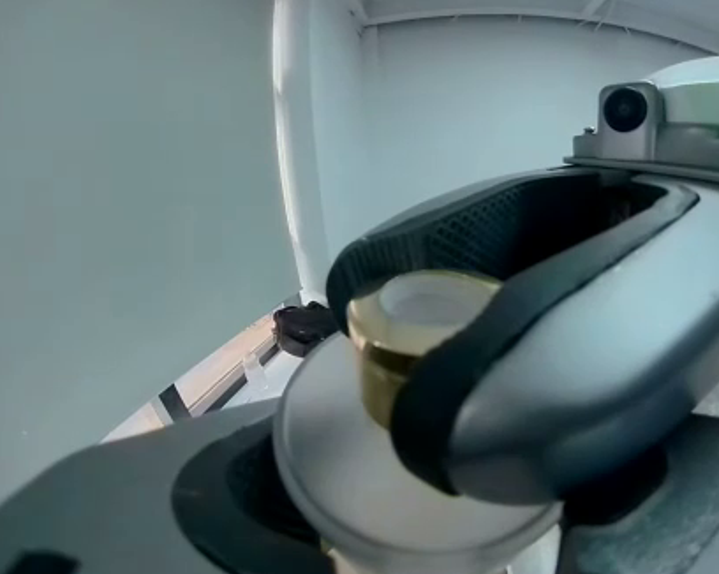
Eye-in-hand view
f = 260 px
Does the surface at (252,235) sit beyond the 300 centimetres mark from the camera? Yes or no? no
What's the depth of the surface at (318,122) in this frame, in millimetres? Its depth is about 1325 millimetres.
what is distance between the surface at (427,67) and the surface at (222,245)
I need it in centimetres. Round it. Roughly 213 centimetres.
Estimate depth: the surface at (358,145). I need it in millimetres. I'd estimate 1901 millimetres.
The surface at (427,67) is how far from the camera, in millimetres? Approximately 1770 millimetres.
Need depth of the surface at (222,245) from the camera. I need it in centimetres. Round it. Depth: 107 centimetres.
